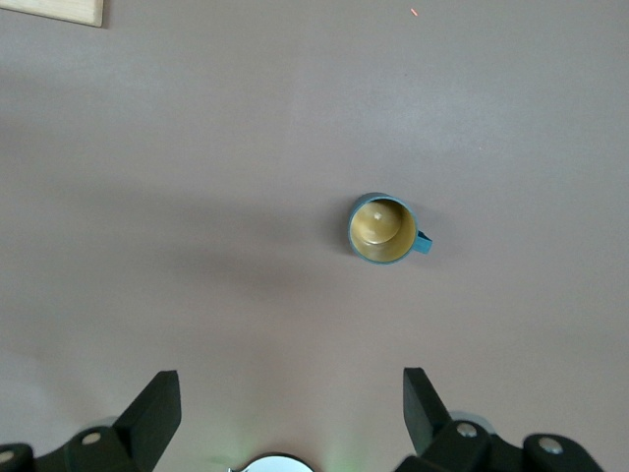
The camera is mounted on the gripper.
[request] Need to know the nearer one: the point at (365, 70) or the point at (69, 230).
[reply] the point at (365, 70)
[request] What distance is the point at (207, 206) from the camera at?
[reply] 554 mm
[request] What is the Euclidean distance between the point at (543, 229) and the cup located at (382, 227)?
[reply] 222 mm
